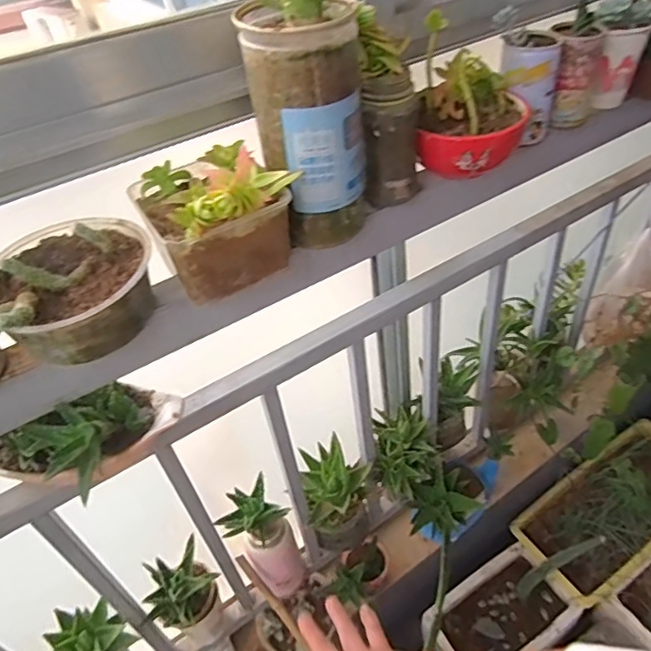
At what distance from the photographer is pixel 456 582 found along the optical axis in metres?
1.123

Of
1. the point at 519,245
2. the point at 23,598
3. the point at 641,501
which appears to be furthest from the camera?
the point at 641,501

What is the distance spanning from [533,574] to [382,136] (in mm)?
931

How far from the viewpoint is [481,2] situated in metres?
0.923

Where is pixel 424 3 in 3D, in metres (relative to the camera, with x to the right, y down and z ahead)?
(0.107, -0.347, 0.558)

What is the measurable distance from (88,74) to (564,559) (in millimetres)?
1229

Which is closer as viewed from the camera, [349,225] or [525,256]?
[349,225]

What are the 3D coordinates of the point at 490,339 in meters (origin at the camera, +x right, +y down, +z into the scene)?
(0.289, 0.020, 0.938)

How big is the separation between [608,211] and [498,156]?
0.435 m

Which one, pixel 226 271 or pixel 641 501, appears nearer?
pixel 226 271

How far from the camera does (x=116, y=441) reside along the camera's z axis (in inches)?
21.87

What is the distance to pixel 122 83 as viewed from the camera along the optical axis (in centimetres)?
89.9

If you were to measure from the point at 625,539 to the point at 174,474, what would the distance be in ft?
3.057

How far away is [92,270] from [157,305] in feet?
0.233

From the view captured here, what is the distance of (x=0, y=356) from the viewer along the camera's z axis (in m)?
0.471

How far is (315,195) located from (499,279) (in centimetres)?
42.9

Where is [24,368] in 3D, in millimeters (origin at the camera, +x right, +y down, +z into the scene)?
(-256, 34, 479)

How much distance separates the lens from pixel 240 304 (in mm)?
538

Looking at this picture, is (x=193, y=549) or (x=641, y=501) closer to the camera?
(x=193, y=549)

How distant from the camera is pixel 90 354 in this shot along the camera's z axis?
46.1 centimetres

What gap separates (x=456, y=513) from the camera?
947mm

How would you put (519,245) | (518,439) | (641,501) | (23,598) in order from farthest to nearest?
(518,439)
(641,501)
(23,598)
(519,245)

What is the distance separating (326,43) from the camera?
16.26 inches
